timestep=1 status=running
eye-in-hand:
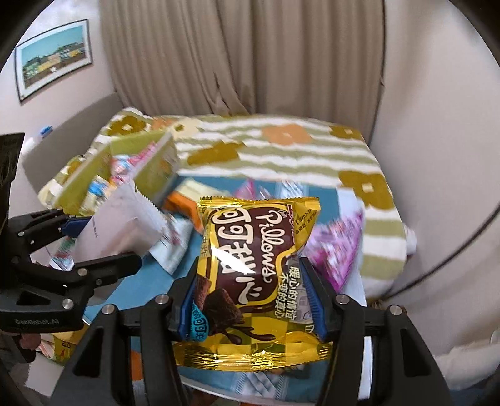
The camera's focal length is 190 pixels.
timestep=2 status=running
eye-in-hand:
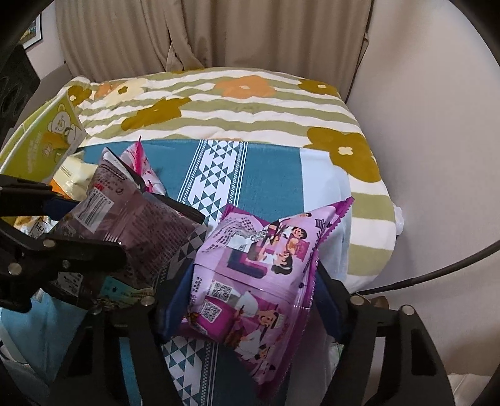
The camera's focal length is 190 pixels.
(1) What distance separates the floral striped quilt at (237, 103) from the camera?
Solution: 66.2 cm
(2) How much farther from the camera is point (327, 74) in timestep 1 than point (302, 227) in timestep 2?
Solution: 85.2 cm
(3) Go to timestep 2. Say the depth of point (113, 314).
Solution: 6.2 cm
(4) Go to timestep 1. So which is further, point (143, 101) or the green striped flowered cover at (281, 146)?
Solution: Point (143, 101)
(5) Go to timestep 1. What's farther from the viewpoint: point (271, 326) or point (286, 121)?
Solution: Point (286, 121)
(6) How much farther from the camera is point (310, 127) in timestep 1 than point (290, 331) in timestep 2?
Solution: 96.8 cm
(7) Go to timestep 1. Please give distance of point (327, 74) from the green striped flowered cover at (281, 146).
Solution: 70.5 cm
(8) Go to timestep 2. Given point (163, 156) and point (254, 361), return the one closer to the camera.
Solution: Point (254, 361)
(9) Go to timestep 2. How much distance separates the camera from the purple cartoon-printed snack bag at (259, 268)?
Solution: 9.5 cm
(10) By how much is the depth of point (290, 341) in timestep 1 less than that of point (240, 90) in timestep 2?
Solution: 63.8 cm
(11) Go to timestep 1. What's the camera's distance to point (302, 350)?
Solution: 7.1 cm
